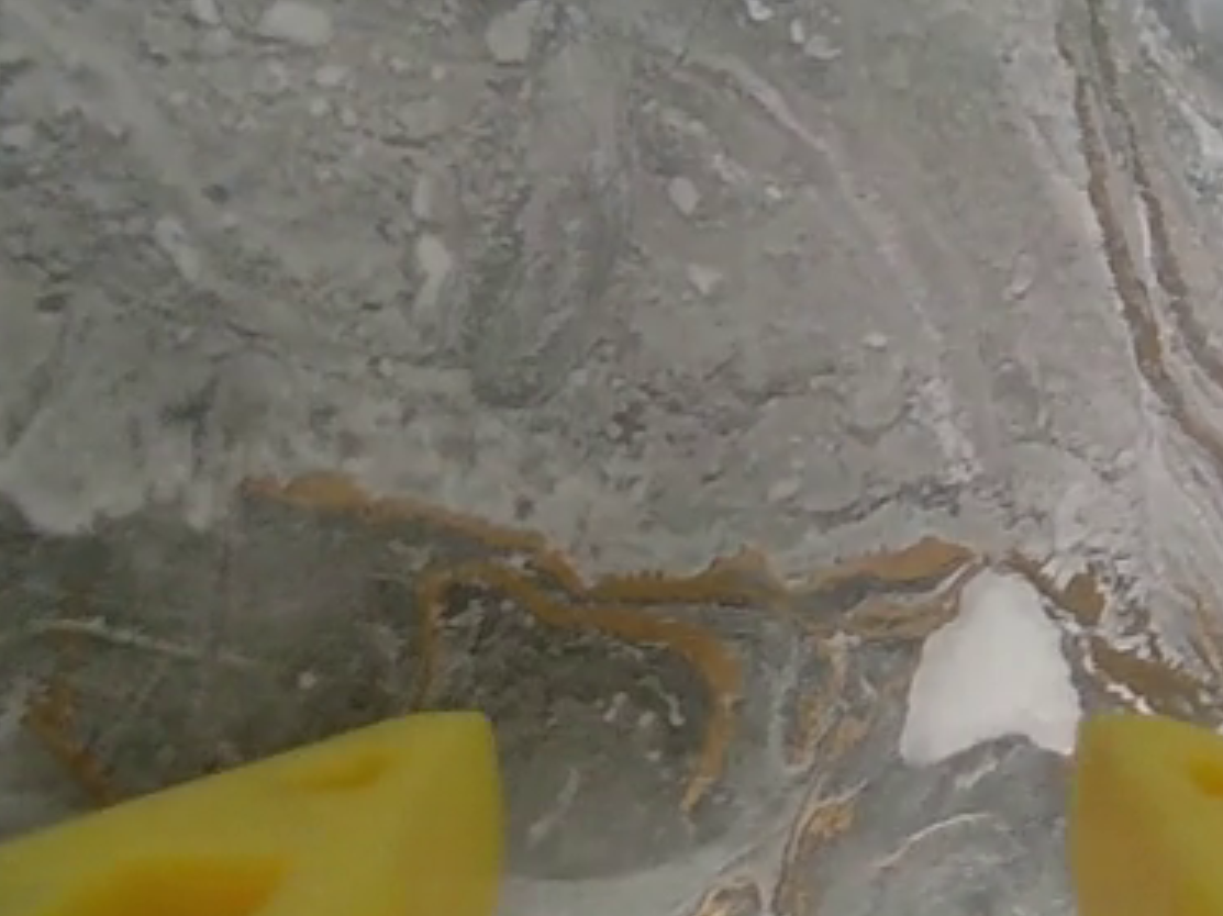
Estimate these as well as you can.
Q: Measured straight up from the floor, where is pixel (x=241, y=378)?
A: about 0.0 cm
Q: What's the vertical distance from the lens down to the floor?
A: about 9.4 cm
